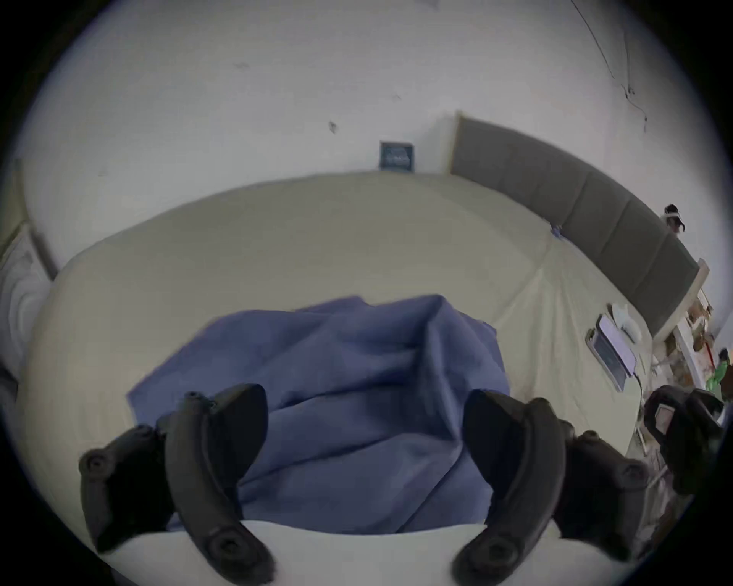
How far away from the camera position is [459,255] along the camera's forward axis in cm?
39.0

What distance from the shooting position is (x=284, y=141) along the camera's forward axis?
0.63 metres

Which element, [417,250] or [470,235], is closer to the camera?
[417,250]

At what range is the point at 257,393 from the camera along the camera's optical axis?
0.285ft

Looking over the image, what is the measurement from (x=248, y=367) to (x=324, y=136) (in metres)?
0.84

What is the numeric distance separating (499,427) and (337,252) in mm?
340

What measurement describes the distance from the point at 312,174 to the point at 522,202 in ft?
2.67

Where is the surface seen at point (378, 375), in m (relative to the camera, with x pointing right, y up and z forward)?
(0.011, -0.077, 0.195)

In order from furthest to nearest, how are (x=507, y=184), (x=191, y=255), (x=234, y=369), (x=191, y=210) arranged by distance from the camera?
1. (x=507, y=184)
2. (x=191, y=210)
3. (x=191, y=255)
4. (x=234, y=369)

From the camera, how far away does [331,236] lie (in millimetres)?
400

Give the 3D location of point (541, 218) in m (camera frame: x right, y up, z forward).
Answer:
(0.598, 0.259, 0.557)

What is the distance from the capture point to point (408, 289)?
0.31m

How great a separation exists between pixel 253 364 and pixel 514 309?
37.6 cm

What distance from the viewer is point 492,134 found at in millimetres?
620

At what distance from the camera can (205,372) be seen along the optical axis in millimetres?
179

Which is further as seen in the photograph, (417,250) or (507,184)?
(507,184)

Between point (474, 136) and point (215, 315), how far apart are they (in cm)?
108.5

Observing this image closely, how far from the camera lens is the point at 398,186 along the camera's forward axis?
0.65m

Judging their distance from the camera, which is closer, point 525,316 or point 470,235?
point 525,316

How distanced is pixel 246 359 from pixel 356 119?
89.7 centimetres

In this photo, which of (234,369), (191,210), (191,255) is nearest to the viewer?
(234,369)

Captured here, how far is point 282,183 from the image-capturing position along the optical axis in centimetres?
64.7

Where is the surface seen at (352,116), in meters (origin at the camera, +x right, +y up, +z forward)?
(-0.059, 0.692, 0.659)
